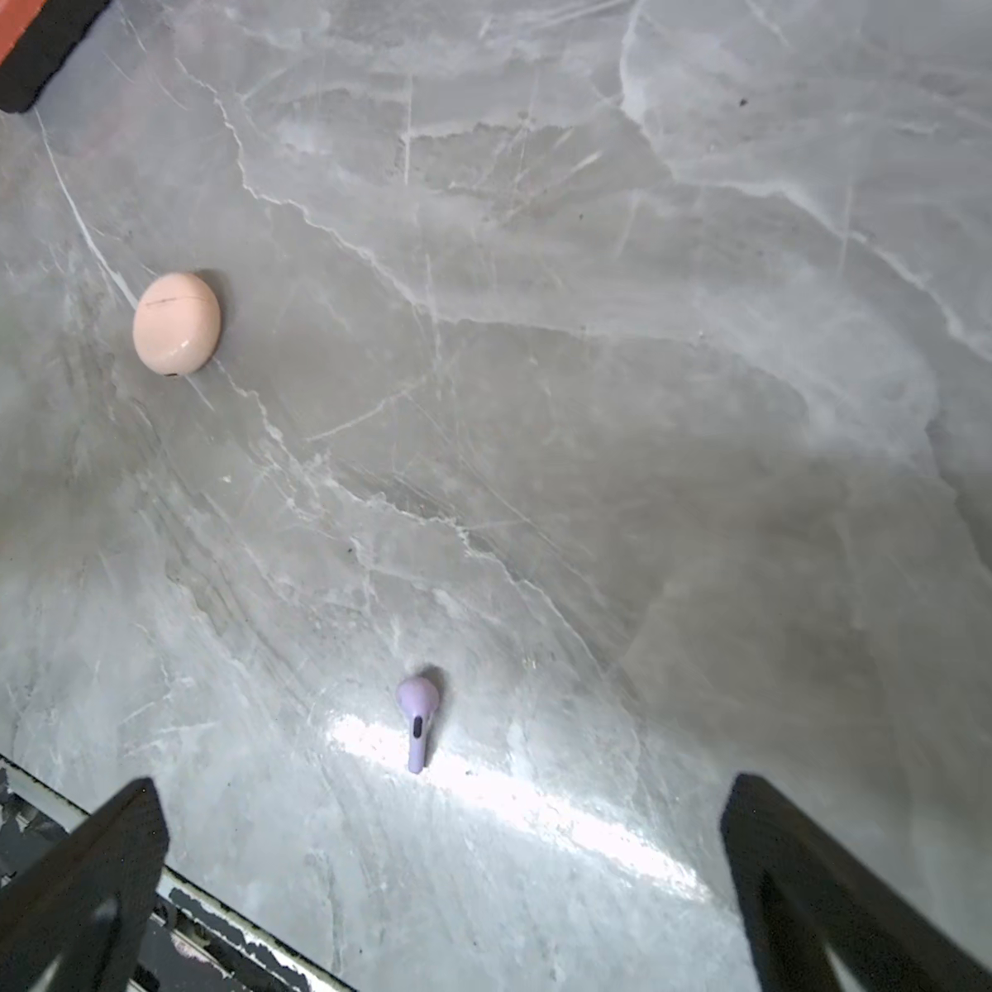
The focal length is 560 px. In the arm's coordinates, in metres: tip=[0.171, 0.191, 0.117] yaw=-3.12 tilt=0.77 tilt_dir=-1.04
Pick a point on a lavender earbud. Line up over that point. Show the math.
Lavender earbud: at (418, 693)
Where the gripper would land: (572, 710)
Error right in the picture ≈ -0.054 m
Error up in the picture ≈ 0.003 m
Picture right, in the arm's axes = (cos(yaw), sin(yaw)) = (cos(-3.12), sin(-3.12)) = (-1.000, -0.022)
Picture up, in the arm's axes = (-sin(yaw), cos(yaw)) = (0.022, -1.000)
Move = error right * picture right + error up * picture up = -0.054 * (-1.000, -0.022) + 0.003 * (0.022, -1.000) = (0.054, -0.002) m
Goal = tip + move = (0.171, 0.191) + (0.054, -0.002) = (0.225, 0.189) m
Length of the move = sqrt(0.054^2 + (-0.002)^2) = 0.054 m
Lined up before the move (within 0.02 m)? 0.054 >= 0.02, so no
